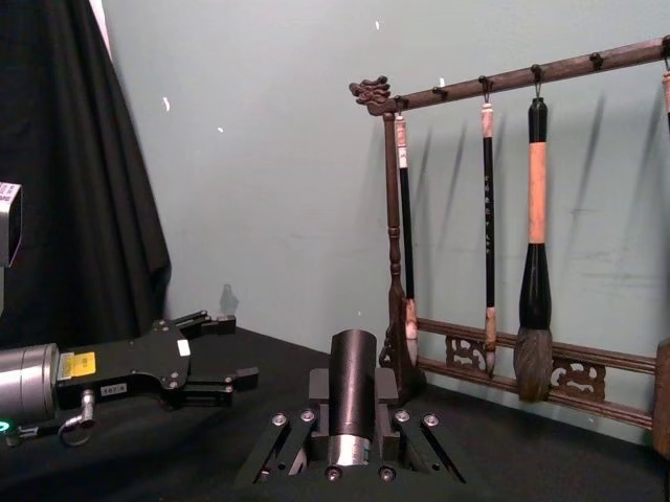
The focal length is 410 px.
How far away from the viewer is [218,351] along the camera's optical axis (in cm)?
67.2

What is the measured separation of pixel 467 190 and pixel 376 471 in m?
0.389

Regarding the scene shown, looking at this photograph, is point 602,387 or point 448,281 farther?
point 448,281

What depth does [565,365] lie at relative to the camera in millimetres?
355

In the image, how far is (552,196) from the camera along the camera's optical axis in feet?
1.267

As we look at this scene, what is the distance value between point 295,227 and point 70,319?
2.012ft

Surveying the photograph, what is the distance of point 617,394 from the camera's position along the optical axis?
14.13 inches

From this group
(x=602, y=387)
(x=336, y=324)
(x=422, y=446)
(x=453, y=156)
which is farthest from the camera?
(x=336, y=324)

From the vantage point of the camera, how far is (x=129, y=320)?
35.46 inches

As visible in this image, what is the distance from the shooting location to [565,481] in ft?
1.101

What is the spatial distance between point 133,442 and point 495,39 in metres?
0.559

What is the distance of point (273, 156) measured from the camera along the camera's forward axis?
0.647 metres

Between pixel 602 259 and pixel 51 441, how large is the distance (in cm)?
59.7

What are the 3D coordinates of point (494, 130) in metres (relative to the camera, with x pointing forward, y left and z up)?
(0.412, -0.163, 0.122)

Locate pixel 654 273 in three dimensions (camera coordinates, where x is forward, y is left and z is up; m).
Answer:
(0.344, -0.272, -0.019)

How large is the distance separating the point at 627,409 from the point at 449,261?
21.2cm

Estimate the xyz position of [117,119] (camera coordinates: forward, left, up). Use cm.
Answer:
(89.2, 46.8, 28.7)

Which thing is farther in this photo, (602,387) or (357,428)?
(602,387)

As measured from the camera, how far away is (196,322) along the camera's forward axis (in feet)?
1.251

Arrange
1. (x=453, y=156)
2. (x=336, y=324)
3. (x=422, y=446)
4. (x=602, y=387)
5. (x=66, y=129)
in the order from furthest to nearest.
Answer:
1. (x=66, y=129)
2. (x=336, y=324)
3. (x=453, y=156)
4. (x=602, y=387)
5. (x=422, y=446)

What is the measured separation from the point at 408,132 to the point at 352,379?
386 millimetres

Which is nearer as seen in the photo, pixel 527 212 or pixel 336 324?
pixel 527 212

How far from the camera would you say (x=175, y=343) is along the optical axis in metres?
0.352
